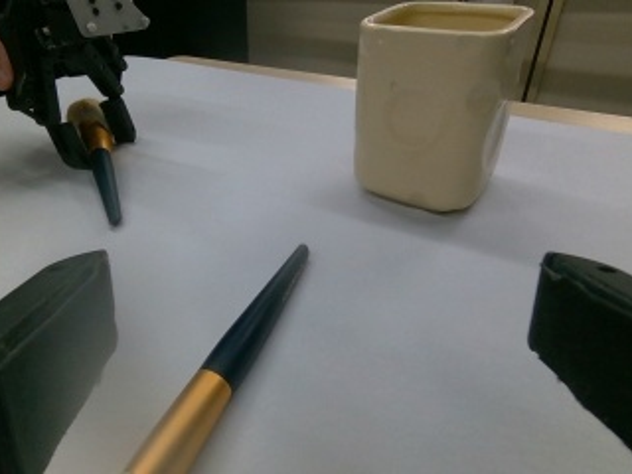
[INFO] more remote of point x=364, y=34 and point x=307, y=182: point x=307, y=182
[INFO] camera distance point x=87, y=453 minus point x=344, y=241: -10.4 cm
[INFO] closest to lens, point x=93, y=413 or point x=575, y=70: point x=93, y=413
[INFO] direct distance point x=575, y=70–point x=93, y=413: 151.6 cm
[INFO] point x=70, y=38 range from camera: 29.7 cm
